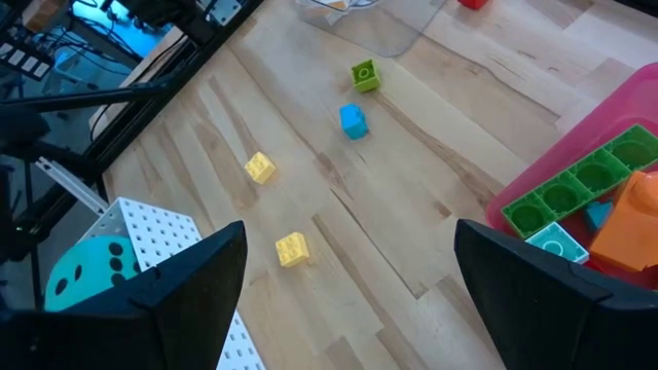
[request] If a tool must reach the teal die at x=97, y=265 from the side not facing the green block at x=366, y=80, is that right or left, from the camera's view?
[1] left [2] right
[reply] 1
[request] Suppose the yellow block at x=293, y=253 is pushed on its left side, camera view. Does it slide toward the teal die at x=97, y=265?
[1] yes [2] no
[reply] 2
